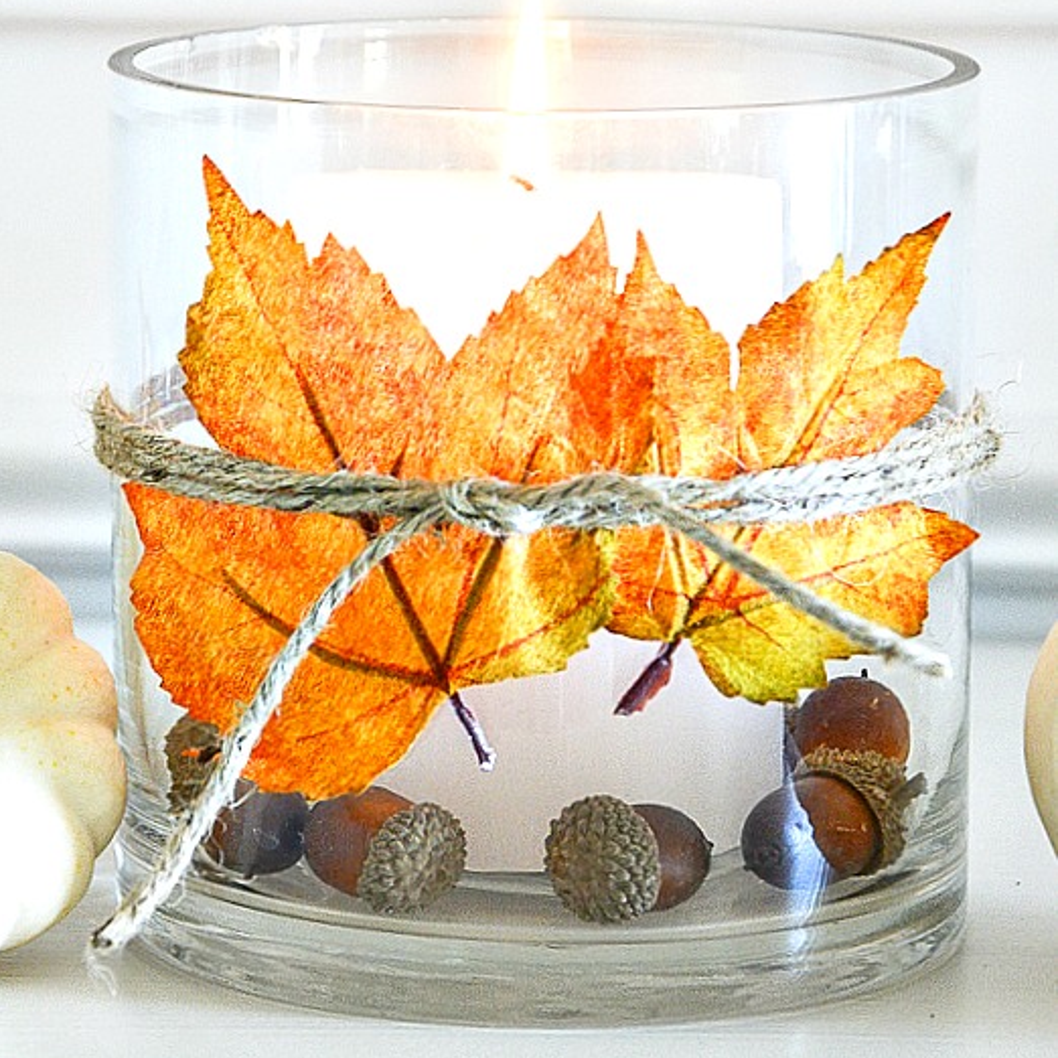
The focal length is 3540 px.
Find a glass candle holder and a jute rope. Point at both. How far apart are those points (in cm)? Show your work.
Glass candle holder: at (550, 651), depth ≈ 53.5 cm
Jute rope: at (511, 521), depth ≈ 51.8 cm
Offset across the image ≈ 2.1 cm
Depth offset = 53.5 - 51.8 = 1.7 cm
Total distance = sqrt(offset across the image^2 + depth offset^2) = sqrt(2.1^2 + 1.7^2) = 2.7 cm
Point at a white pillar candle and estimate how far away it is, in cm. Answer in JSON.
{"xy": [580, 700], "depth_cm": 54.5}
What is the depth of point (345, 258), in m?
0.54
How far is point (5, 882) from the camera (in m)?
0.56
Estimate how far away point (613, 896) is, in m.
0.54
